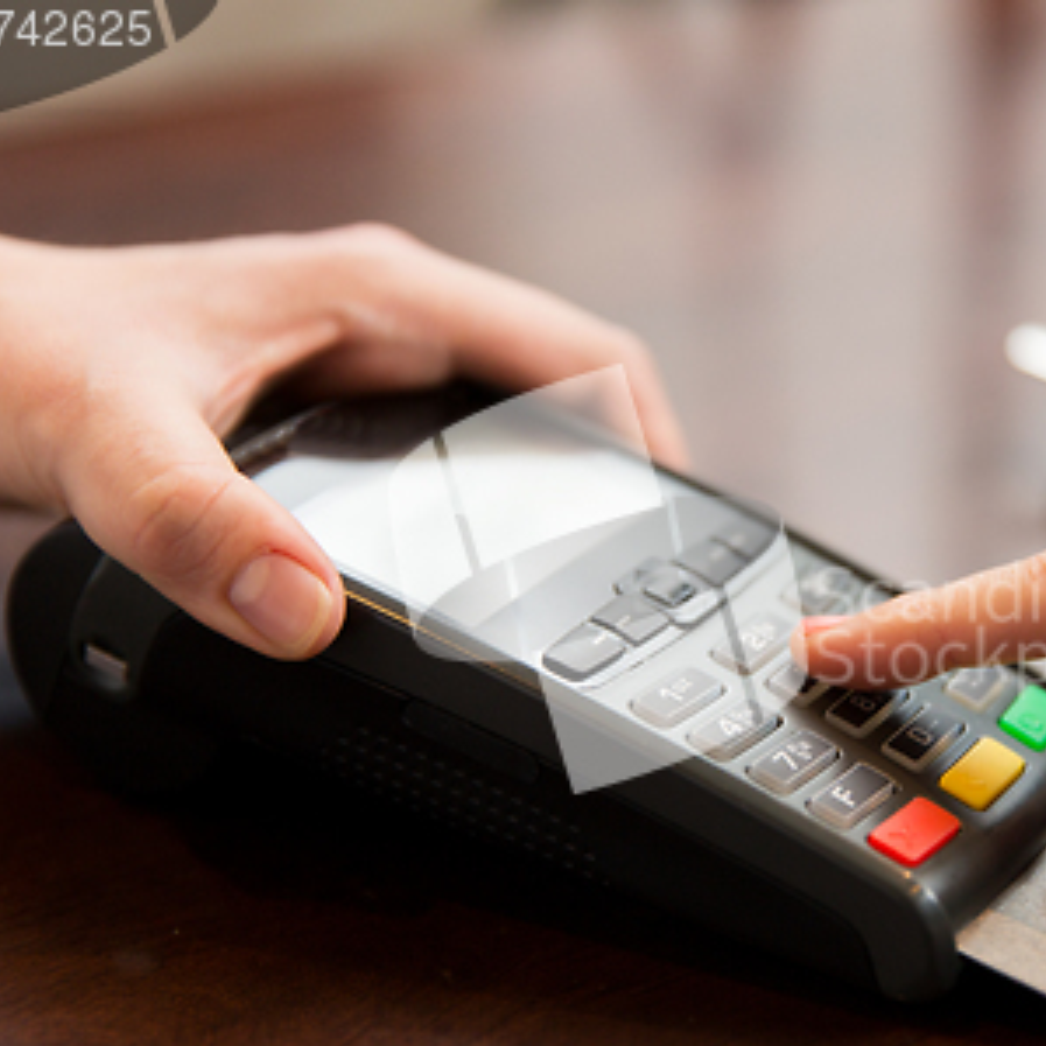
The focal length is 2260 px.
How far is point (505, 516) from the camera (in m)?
0.345
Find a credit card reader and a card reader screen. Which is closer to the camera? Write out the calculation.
Credit card reader: pixel (585, 690), depth ≈ 31.3 cm
Card reader screen: pixel (463, 502), depth ≈ 34.7 cm
Depths: 31.3 < 34.7
Answer: credit card reader
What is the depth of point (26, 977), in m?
0.311
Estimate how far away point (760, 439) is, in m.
0.455
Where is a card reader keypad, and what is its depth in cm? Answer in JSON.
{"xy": [813, 725], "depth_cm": 32.3}
